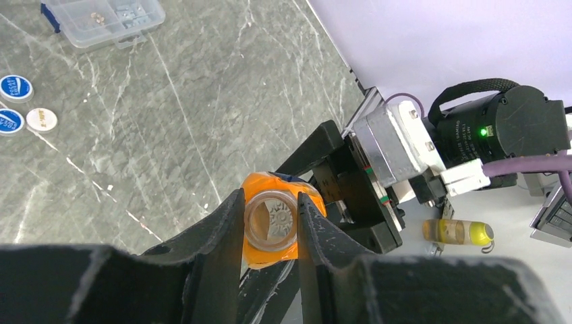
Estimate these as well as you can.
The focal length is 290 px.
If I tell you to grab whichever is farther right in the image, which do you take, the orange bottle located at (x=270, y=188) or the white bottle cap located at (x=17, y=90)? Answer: the orange bottle
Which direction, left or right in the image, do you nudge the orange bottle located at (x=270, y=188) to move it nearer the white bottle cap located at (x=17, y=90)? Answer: left
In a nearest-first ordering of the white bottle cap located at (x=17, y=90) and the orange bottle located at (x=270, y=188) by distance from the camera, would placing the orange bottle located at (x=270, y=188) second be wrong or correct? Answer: wrong
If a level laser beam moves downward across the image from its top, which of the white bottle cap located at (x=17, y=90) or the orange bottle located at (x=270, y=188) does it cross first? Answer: the white bottle cap
